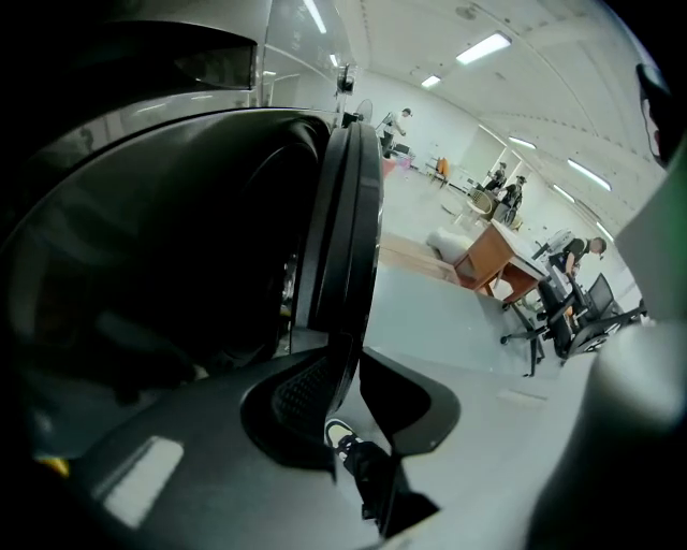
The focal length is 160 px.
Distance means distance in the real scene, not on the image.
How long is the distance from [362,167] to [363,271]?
2.75 inches

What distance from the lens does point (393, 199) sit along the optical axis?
2.19 metres

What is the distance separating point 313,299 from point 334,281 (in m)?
0.02

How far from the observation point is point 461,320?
87.8 cm

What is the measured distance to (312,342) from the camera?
99mm

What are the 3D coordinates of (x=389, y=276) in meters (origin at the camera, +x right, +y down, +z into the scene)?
(0.256, 0.032, 0.941)

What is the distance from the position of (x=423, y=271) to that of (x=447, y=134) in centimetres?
528.1

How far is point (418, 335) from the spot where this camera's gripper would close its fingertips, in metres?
0.79

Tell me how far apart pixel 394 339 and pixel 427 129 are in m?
5.80

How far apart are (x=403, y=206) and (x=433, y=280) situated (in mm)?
1492

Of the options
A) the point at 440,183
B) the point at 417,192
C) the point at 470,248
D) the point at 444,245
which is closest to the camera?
the point at 470,248

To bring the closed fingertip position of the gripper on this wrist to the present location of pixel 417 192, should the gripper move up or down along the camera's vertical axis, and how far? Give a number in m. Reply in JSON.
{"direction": "up", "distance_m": 1.488}

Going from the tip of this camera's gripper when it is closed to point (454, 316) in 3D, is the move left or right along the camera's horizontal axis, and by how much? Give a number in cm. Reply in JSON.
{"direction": "right", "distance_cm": 67.1}

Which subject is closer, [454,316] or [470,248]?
[454,316]

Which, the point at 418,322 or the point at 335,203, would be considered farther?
the point at 418,322

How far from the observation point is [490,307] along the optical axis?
102.0 cm

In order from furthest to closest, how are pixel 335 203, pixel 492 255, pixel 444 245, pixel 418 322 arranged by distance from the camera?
pixel 444 245
pixel 492 255
pixel 418 322
pixel 335 203

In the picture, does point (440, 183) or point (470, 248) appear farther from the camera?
point (440, 183)

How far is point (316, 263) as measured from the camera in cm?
9.8

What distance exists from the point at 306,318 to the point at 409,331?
790 millimetres

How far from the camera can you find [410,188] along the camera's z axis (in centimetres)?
270.8

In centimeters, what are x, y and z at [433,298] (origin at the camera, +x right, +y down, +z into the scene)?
(54.1, 16.7, 92.9)

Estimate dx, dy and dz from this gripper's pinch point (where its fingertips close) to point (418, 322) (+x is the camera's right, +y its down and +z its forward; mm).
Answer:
(376, 222, 690)

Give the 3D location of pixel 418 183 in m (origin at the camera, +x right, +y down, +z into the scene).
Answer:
(1.556, -1.905, 3.081)

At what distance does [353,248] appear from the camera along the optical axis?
3.78 inches

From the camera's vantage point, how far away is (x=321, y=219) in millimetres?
98

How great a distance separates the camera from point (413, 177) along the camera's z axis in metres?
3.24
